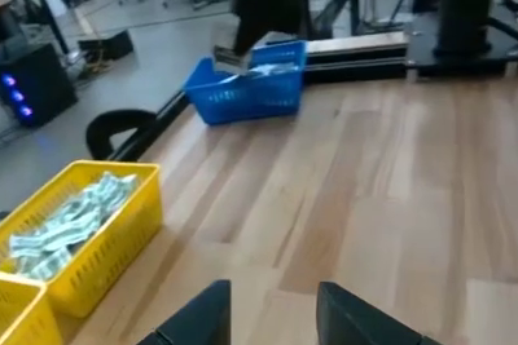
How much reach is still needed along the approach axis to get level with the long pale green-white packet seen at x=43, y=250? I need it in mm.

212 mm

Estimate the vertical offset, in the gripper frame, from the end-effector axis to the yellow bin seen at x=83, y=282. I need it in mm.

down: 88 mm

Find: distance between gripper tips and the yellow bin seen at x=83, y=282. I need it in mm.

248 mm

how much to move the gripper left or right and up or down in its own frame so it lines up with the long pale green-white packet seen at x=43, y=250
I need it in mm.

left: 168 mm, then down: 70 mm

